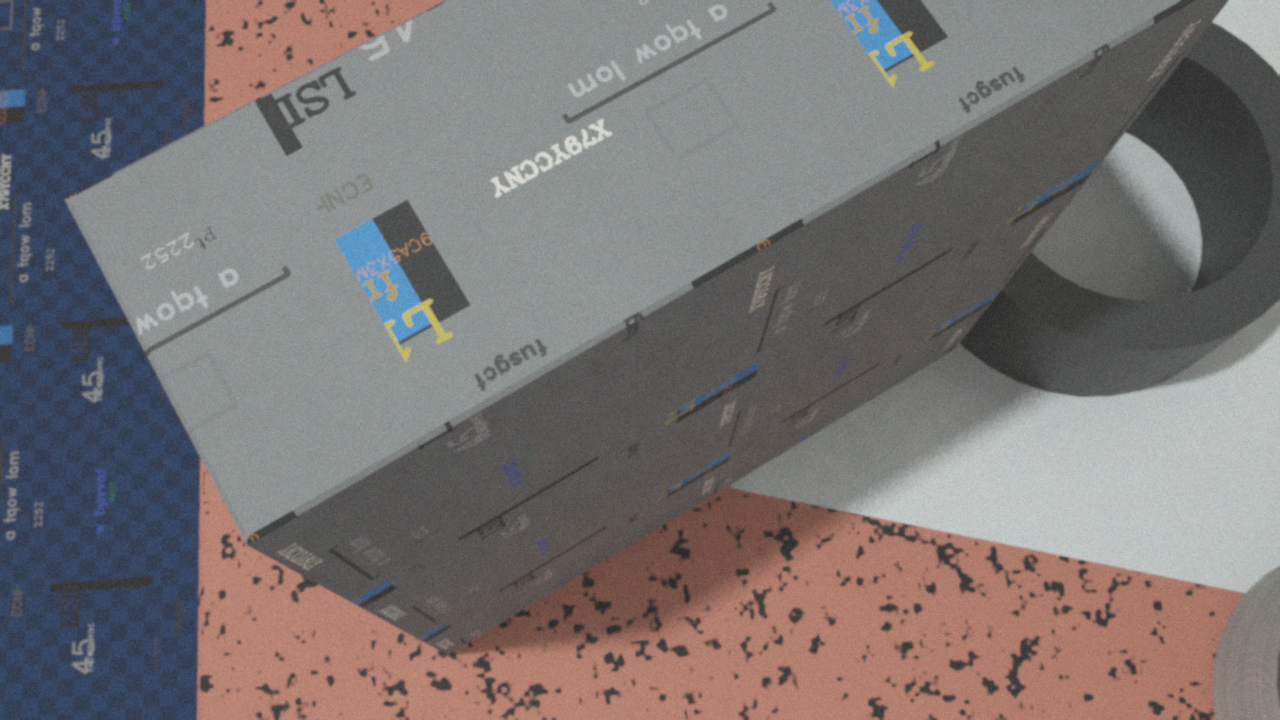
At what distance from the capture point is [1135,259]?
16.30 inches

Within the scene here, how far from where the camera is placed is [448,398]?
0.616ft

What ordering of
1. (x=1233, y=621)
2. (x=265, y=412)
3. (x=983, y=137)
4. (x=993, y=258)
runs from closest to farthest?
(x=265, y=412) < (x=983, y=137) < (x=993, y=258) < (x=1233, y=621)

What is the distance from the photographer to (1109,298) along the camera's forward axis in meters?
0.360

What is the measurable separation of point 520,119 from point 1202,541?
27.5 centimetres

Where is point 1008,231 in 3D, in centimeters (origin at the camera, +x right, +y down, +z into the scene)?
(7.7, -2.7, 28.7)

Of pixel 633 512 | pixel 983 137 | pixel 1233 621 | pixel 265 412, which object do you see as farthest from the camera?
pixel 1233 621

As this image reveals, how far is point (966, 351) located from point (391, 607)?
0.203 metres

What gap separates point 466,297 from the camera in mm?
192

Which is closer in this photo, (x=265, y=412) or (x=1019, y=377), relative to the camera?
(x=265, y=412)

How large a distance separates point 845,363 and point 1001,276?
0.156 ft

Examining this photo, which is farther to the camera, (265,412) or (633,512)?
(633,512)

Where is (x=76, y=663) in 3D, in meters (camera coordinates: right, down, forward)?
(-0.535, 0.288, 1.301)

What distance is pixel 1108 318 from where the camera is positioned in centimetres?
35.8

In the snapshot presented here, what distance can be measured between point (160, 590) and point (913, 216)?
123.0cm

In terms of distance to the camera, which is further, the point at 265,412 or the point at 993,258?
the point at 993,258

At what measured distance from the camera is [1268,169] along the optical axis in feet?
1.221

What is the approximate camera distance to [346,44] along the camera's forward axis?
434mm

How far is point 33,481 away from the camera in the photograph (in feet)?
4.429

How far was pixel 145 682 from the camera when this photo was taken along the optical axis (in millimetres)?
1297

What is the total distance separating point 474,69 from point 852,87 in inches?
2.19

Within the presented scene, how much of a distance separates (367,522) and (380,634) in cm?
18.6

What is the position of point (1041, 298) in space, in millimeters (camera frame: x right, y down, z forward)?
(105, -16, 360)
